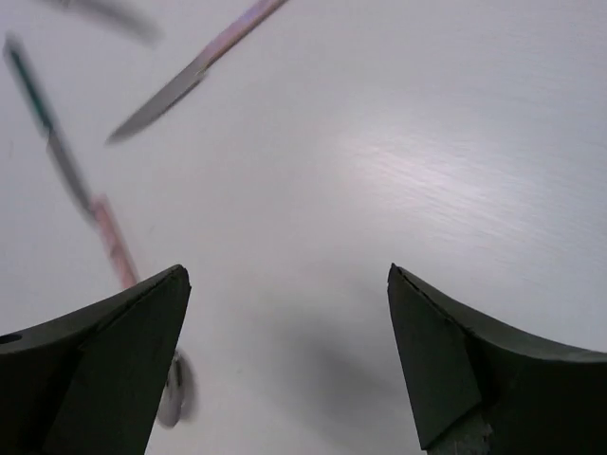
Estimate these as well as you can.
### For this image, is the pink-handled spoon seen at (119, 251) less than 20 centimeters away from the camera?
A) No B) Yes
A

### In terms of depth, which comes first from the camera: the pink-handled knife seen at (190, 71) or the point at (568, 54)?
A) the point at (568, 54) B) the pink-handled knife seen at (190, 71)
A

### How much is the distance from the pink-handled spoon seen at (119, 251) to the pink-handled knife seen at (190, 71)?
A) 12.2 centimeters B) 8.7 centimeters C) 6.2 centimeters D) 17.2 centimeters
D

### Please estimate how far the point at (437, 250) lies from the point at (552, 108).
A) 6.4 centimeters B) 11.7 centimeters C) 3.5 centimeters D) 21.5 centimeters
B

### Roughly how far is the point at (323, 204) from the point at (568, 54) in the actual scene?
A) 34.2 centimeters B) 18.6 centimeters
B

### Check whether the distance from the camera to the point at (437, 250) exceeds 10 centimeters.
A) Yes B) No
A

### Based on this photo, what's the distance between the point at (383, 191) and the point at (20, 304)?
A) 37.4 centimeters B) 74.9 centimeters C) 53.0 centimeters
A

